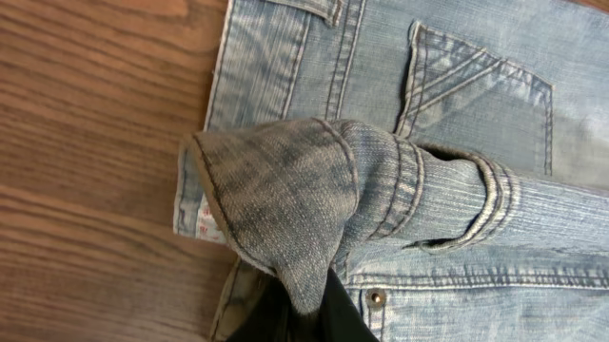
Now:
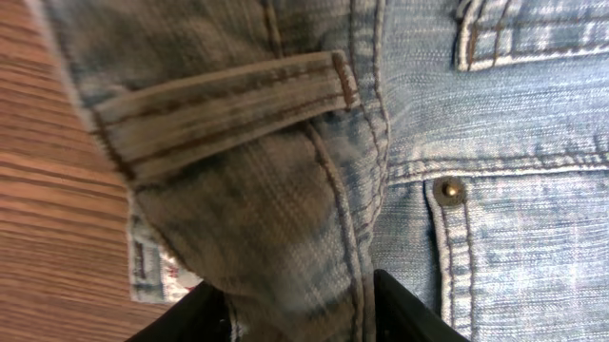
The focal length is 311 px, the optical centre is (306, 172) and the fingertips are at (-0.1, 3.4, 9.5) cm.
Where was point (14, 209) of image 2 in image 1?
[7, 237]
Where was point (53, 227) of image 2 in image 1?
[38, 255]
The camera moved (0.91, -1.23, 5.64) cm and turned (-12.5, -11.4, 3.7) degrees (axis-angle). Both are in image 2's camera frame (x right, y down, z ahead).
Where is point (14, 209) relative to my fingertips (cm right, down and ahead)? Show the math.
Match in image 1: (7, 237)
Lens distortion: small
With the camera's turn undone = (7, 237) rotated by (12.5, 11.4, -3.7) degrees = (115, 178)
Disparity in x = 115 - 14 = 101 px
Pixels from centre = 115 - 306 = -191 px
Depth = (focal length * move right - pixels from centre * move ahead) / disparity = (311 * 0.91 - (-191) * 5.64) / 101 = (283.01 - (-1077.24)) / 101 = 1360.25 / 101 = 13.5 cm
Right of the camera ≈ -12.9 cm
Down from the camera ≈ 1.6 cm
Offset = (right, down, depth) - fingertips = (-12.9, 1.6, 13.5) - (-0.1, 3.4, 9.5) = (-12.8, -1.8, 4.0) cm
Between the fingers? no
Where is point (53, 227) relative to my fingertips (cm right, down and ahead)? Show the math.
Match in image 1: (38, 255)
Lens distortion: small
With the camera's turn undone = (38, 255) rotated by (12.5, 11.4, -3.7) degrees = (141, 192)
Disparity in x = 141 - 53 = 88 px
Pixels from centre = 141 - 306 = -165 px
Depth = (focal length * move right - pixels from centre * move ahead) / disparity = (311 * 0.91 - (-165) * 5.64) / 88 = (283.01 - (-930.6)) / 88 = 1213.61 / 88 = 13.8 cm
Right of the camera ≈ -11.4 cm
Down from the camera ≈ 2.5 cm
Offset = (right, down, depth) - fingertips = (-11.4, 2.5, 13.8) - (-0.1, 3.4, 9.5) = (-11.3, -0.9, 4.3) cm
Between the fingers? no
